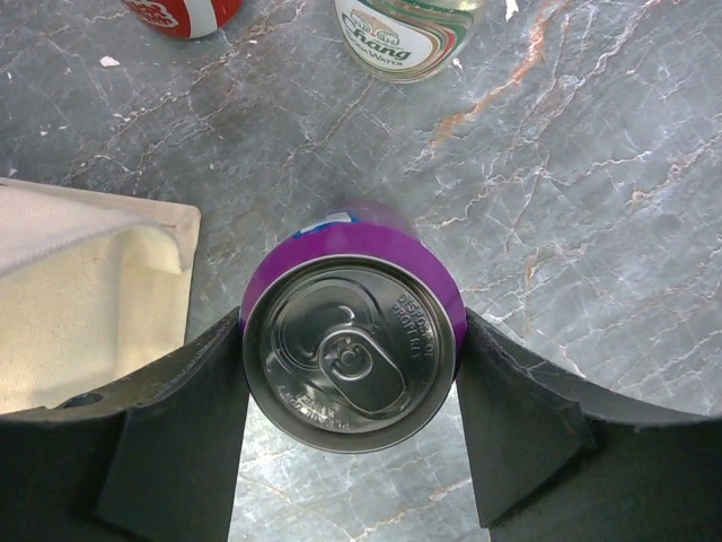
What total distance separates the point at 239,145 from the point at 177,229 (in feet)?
0.18

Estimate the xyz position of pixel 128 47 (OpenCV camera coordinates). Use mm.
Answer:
(-119, -115, 223)

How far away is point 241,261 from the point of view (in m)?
0.23

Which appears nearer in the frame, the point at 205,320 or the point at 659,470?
the point at 659,470

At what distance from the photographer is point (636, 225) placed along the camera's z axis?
0.23 metres

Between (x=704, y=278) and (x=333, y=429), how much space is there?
0.23 metres

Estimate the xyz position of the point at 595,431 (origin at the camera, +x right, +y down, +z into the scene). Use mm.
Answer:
(32, 22, 60)

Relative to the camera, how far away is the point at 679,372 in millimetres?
238

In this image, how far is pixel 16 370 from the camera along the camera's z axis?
145 mm

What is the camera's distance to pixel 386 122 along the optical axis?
22.7 cm

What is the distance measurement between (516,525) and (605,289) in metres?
0.18

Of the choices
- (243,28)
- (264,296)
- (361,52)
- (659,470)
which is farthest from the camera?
(243,28)

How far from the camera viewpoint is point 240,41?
0.732ft

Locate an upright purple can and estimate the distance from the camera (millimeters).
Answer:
[339, 243], 110 millimeters

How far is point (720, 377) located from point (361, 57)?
0.25 m

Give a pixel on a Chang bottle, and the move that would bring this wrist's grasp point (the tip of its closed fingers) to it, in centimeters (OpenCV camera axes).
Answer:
(401,34), offset (1.6, -10.2, 0.8)

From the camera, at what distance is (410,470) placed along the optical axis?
0.24 metres

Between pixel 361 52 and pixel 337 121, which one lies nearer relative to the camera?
pixel 361 52

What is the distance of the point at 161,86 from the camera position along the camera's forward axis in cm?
22.5
